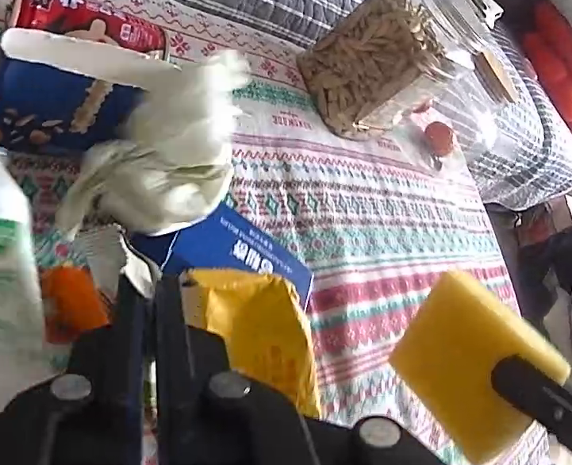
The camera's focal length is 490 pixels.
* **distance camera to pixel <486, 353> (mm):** 207
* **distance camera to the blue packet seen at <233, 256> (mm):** 254
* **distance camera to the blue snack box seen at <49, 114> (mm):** 191
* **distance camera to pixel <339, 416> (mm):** 289
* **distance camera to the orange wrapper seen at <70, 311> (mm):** 190
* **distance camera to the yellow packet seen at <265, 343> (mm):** 240
